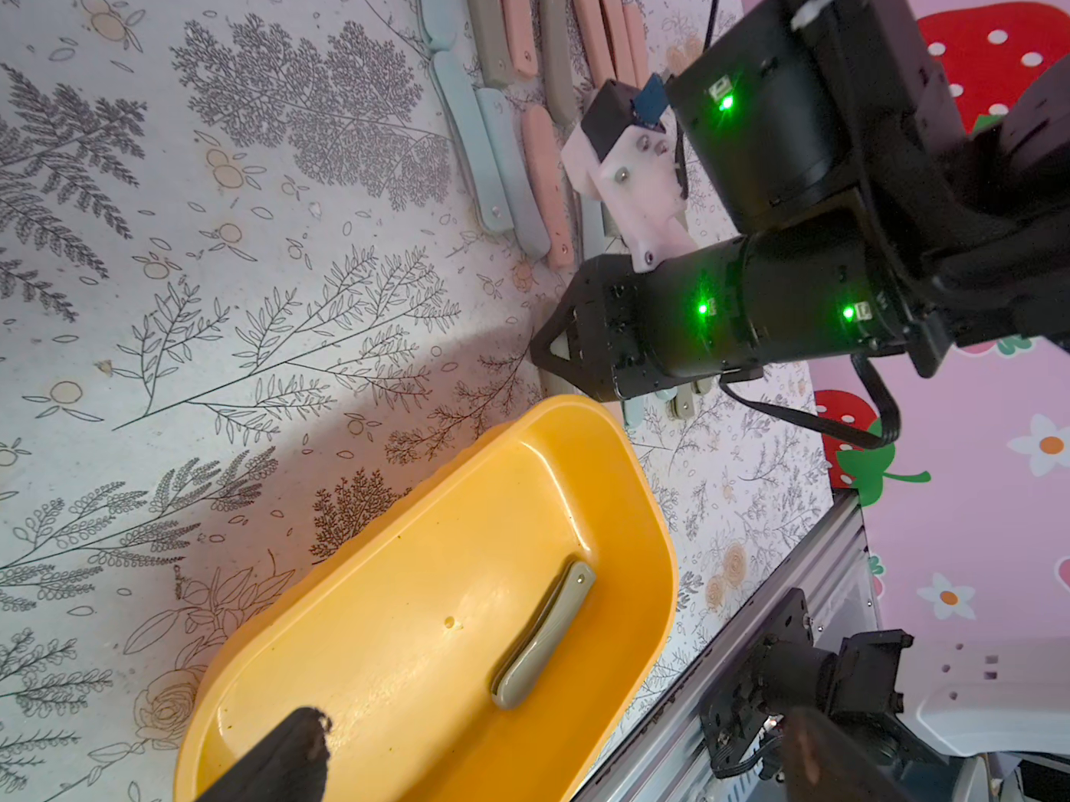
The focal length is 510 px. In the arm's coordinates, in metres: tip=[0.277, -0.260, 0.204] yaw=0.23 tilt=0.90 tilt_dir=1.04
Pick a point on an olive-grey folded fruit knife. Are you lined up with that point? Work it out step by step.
Olive-grey folded fruit knife: at (543, 636)
Where the gripper would land if lowered straight down: (294, 595)
Error right in the picture ≈ 0.141 m
Error up in the picture ≈ -0.036 m
Picture right, in the arm's axes = (cos(yaw), sin(yaw)) = (cos(0.23), sin(0.23)) = (0.974, 0.228)
Picture up, in the arm's axes = (-sin(yaw), cos(yaw)) = (-0.228, 0.974)
Move = error right × picture right + error up × picture up = 0.141 × (0.974, 0.228) + (-0.036) × (-0.228, 0.974) = (0.146, -0.003) m
Goal = tip + move = (0.277, -0.260) + (0.146, -0.003) = (0.423, -0.263) m
Distance to move = √(0.146² + (-0.003)²) = 0.146 m
Lined up (within 0.02 m)? 0.146 ≥ 0.02, so no
